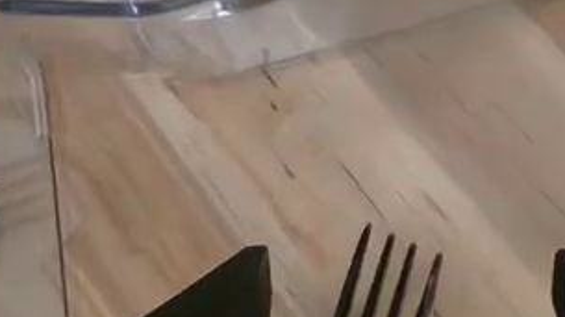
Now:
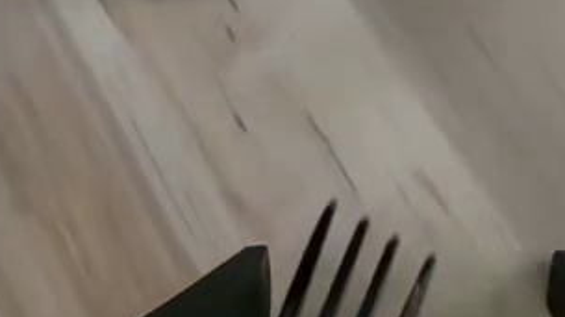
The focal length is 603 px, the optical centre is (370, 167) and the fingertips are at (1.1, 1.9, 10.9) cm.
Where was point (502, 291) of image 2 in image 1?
[495, 276]
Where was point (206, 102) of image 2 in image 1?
[262, 159]
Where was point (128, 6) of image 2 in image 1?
[195, 93]
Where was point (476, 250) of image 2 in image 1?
[471, 247]
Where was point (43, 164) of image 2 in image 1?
[142, 216]
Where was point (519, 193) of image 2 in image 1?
[498, 204]
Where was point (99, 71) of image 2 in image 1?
[178, 143]
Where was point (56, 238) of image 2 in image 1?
[159, 268]
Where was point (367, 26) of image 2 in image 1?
[375, 93]
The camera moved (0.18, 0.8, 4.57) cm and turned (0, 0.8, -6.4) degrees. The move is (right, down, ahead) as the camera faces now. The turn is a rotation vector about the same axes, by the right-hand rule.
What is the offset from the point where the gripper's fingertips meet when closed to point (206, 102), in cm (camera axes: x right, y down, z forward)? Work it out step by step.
Same point in image 1: (262, 159)
Lens distortion: small
Corrected for the turn = (262, 159) rotated by (0, -0.8, 6.4) degrees = (255, 146)
Disparity in x = 255 - 206 = 49 px
Pixels from centre = 255 - 370 = -115 px
Depth = (focal length × move right - pixels from centre × move ahead) / disparity = (603 × 0.18 - (-115) × 4.57) / 49 = (108.54 - (-525.55)) / 49 = 634.09 / 49 = 12.9 cm
Right of the camera = (x - centre x) × depth / focal length = (206 - 370) × 12.9 / 603 = -3.5 cm
Down from the camera = (y - centre y) × depth / focal length = (102 - 167) × 12.9 / 603 = -1.4 cm
From the fingertips = (right, down, depth) - fingertips = (-3.5, -1.4, 12.9) - (1.1, 1.9, 10.9) = (-4.6, -3.3, 2.0) cm
Between the fingers? no
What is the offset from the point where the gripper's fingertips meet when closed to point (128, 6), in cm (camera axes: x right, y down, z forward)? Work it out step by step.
Same point in image 1: (195, 93)
Lens distortion: small
Corrected for the turn = (195, 93) rotated by (0, -0.8, 6.4) degrees = (195, 73)
Disparity in x = 195 - 128 = 67 px
Pixels from centre = 195 - 370 = -175 px
Depth = (focal length × move right - pixels from centre × move ahead) / disparity = (603 × 0.18 - (-175) × 4.57) / 67 = (108.54 - (-799.75)) / 67 = 908.29 / 67 = 13.6 cm
Right of the camera = (x - centre x) × depth / focal length = (128 - 370) × 13.6 / 603 = -5.5 cm
Down from the camera = (y - centre y) × depth / focal length = (6 - 167) × 13.6 / 603 = -3.6 cm
From the fingertips = (right, down, depth) - fingertips = (-5.5, -3.6, 13.6) - (1.1, 1.9, 10.9) = (-6.6, -5.5, 2.7) cm
Between the fingers? no
